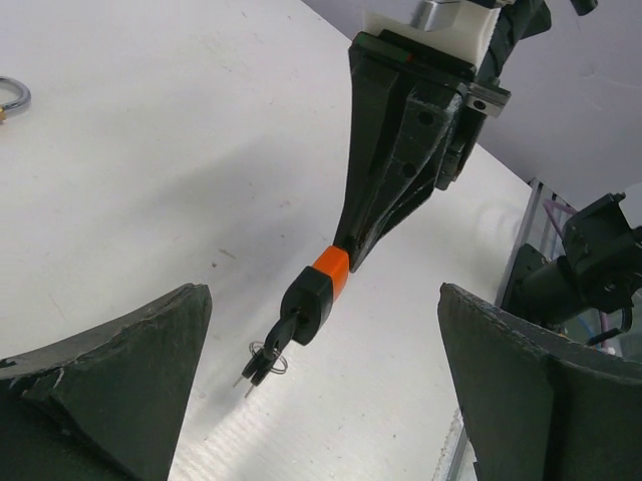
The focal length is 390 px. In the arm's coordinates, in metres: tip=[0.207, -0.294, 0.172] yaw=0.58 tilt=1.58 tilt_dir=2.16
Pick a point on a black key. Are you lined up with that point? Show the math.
Black key: at (269, 346)
Spot straight below the gripper: (262, 363)
Gap right in the image ≈ -0.001 m
Gap up in the image ≈ 0.004 m
Image right, in the arm's axes = (cos(yaw), sin(yaw)) = (cos(0.58), sin(0.58)) = (0.836, 0.548)
Image up, in the arm's axes = (-sin(yaw), cos(yaw)) = (-0.548, 0.836)
Move = gap right * image right + gap up * image up = -0.001 * (0.836, 0.548) + 0.004 * (-0.548, 0.836) = (-0.003, 0.003) m
New position = tip + move = (0.207, -0.294) + (-0.003, 0.003) = (0.204, -0.291) m
Distance to move = sqrt((-0.003)^2 + 0.003^2) = 0.004 m
Lined up (within 0.02 m)? 0.004 < 0.02, so yes
